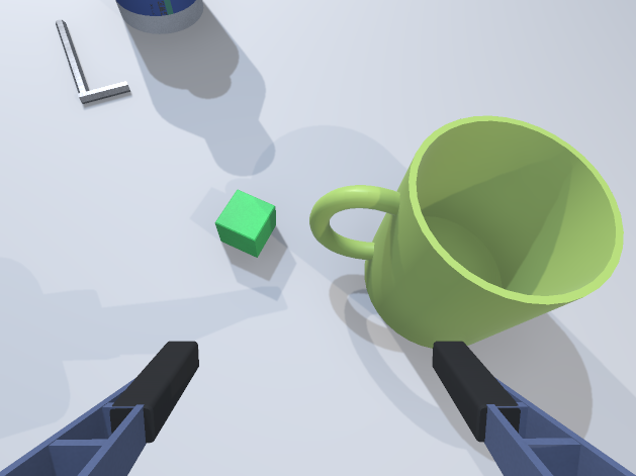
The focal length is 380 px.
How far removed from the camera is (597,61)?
33.6cm

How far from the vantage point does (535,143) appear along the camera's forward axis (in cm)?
17.3

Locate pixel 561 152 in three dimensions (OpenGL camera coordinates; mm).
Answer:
(107, 38, -168)

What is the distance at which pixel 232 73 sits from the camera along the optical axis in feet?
0.959

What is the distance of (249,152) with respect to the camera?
26.2cm

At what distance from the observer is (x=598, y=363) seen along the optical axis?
0.717ft

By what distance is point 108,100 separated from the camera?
27.1 centimetres

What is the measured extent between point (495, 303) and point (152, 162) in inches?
8.62

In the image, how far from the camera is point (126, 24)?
0.306 m

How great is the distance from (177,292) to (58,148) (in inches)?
5.18

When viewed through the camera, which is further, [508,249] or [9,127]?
[9,127]

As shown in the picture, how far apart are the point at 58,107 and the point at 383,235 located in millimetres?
241

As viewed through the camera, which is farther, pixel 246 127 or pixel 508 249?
pixel 246 127

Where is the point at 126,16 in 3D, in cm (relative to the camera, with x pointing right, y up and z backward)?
(-14.8, 17.2, -29.8)

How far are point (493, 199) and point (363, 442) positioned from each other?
145 mm

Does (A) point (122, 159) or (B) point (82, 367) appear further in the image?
(A) point (122, 159)

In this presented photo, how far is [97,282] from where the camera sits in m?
0.214
